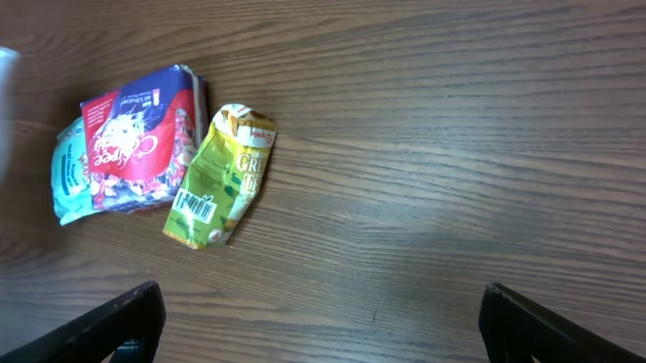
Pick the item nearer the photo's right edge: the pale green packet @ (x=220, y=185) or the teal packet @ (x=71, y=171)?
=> the pale green packet
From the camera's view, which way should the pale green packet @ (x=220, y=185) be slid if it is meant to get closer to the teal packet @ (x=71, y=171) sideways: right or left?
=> left
